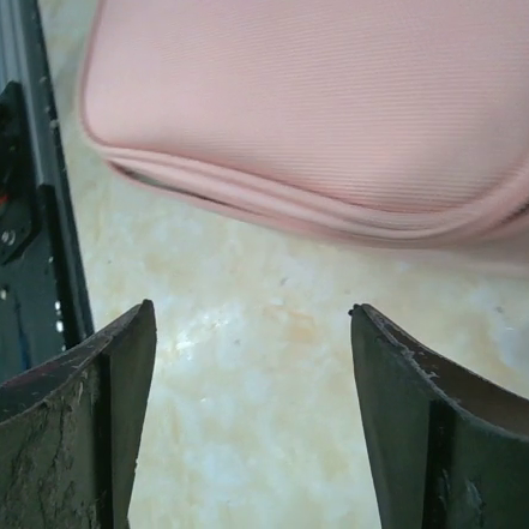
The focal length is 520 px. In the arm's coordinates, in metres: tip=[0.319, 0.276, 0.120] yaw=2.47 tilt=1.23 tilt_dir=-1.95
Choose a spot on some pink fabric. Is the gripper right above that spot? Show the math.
Pink fabric: at (349, 95)
Going straight down, the gripper lands at: (405, 340)
Gap right in the picture ≈ 0.033 m, ignoring height (the point only appears left of the landing spot because of the viewpoint)
Gap up in the picture ≈ 0.060 m
Picture right, in the arm's axes = (cos(yaw), sin(yaw)) = (cos(2.47), sin(2.47)) = (-0.783, 0.622)
Picture up, in the arm's axes = (-sin(yaw), cos(yaw)) = (-0.622, -0.783)
Move = gap right * picture right + gap up * picture up = 0.033 * (-0.783, 0.622) + 0.060 * (-0.622, -0.783) = (-0.063, -0.026) m
Goal = tip + move = (0.319, 0.276) + (-0.063, -0.026) = (0.256, 0.250) m
Distance to move = sqrt((-0.063)^2 + (-0.026)^2) = 0.068 m
Lined up (within 0.02 m)? 0.068 >= 0.02, so no
